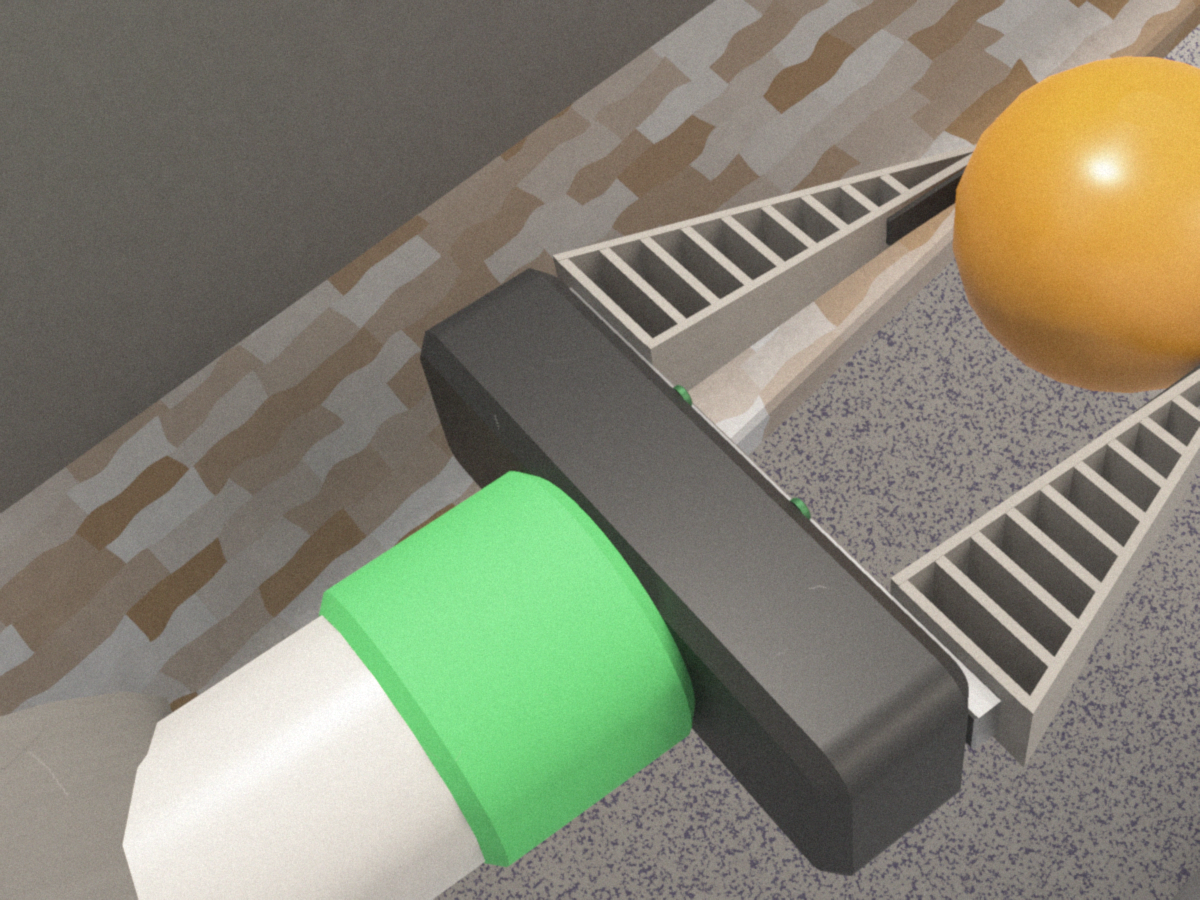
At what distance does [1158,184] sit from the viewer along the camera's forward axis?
30.5 cm

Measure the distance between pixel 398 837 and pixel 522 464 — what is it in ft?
0.237

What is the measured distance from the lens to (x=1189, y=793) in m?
1.074

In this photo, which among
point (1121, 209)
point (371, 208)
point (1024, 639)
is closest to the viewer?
point (1024, 639)

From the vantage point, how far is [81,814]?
0.257 meters

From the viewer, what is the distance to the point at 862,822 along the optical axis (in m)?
0.270

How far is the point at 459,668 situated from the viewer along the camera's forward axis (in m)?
0.270

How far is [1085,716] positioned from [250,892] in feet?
3.000

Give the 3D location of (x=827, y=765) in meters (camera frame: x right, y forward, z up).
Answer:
(0.035, 0.259, -0.049)

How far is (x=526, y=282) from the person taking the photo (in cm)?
32.7

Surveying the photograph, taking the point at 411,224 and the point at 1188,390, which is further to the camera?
the point at 411,224

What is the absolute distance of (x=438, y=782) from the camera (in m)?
0.270

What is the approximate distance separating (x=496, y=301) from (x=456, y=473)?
0.116 m

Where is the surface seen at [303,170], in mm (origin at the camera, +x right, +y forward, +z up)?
(-70, 397, 66)

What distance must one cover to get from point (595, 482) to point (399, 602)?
0.139ft

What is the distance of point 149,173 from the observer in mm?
354

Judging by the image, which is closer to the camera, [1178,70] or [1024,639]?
[1024,639]

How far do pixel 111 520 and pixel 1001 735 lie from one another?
0.244 meters

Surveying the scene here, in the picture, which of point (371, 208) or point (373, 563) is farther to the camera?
point (371, 208)

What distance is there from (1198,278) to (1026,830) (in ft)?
2.703

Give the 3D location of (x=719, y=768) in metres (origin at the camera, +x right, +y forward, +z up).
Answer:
(0.077, 1.077, -0.206)

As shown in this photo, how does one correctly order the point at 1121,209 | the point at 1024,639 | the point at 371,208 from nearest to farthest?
the point at 1024,639 < the point at 1121,209 < the point at 371,208

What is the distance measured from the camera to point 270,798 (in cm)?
26.4
